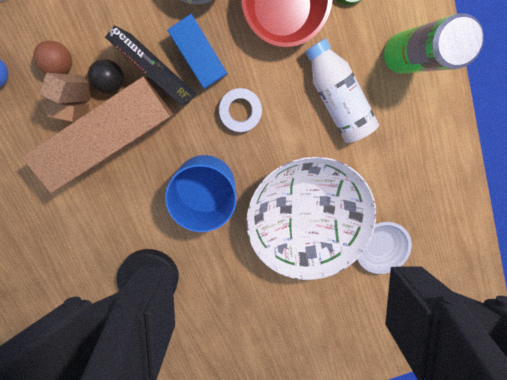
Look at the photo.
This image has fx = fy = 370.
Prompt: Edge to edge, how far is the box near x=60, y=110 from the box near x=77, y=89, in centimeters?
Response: 0.6

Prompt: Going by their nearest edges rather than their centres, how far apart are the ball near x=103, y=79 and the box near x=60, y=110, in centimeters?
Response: 2.7

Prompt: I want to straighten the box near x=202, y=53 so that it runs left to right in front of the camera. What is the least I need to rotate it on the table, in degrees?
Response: 59

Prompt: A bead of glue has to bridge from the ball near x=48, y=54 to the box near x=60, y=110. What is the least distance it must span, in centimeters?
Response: 2.9

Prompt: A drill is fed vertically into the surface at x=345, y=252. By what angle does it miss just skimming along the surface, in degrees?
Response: 34

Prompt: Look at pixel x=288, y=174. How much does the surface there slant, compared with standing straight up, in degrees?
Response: 40

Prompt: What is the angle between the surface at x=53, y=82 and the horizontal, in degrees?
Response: 0

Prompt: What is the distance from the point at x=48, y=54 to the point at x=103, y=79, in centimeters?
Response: 6.7

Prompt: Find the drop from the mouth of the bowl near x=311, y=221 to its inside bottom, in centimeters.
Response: 6.1

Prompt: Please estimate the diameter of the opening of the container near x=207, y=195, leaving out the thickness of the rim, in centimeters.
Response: 8.5

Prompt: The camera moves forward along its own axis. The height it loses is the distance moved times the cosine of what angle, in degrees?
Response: 16

